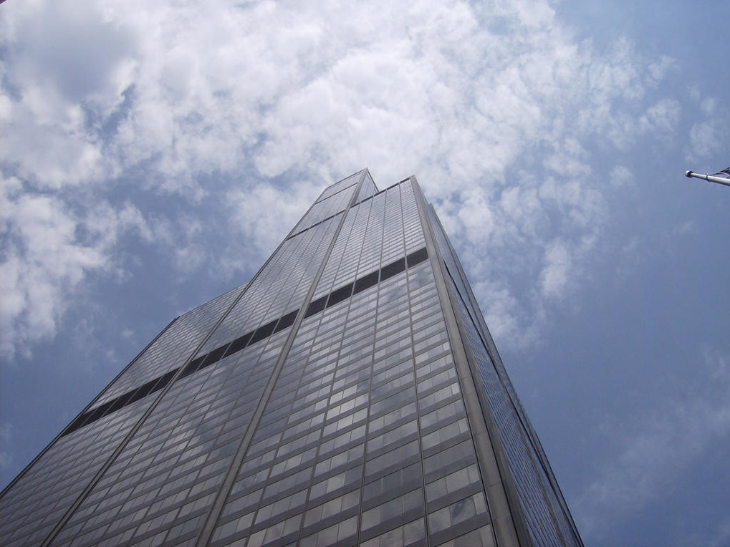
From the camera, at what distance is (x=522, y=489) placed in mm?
37406

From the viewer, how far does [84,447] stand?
242ft

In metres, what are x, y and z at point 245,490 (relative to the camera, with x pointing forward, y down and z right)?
(40.51, 17.56, -9.63)

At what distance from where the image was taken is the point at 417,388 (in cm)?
4195

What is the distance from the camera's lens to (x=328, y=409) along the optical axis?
45860 mm

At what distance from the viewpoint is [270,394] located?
5574 cm

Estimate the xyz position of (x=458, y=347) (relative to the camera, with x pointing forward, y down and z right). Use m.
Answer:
(45.42, 6.76, 8.47)

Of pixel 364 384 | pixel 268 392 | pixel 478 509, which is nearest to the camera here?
pixel 478 509

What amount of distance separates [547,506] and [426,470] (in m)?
30.8

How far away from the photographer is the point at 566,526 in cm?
7012

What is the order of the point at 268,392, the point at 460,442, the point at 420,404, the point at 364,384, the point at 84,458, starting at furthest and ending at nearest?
the point at 84,458
the point at 268,392
the point at 364,384
the point at 420,404
the point at 460,442

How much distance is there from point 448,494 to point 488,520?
3.15m

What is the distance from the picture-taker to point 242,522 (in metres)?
36.6

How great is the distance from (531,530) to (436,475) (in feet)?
21.4

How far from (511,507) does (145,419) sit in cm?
5767

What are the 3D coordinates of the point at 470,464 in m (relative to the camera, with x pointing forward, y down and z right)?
(31.07, 11.84, 6.51)

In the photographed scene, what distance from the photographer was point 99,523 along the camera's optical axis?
47.8 meters

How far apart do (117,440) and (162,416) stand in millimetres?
7469

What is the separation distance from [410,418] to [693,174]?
27.9 meters

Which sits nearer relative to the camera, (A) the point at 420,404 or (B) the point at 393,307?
(A) the point at 420,404

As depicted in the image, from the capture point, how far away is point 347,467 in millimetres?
36200

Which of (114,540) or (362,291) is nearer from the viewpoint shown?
(114,540)

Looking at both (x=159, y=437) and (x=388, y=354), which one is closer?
(x=388, y=354)
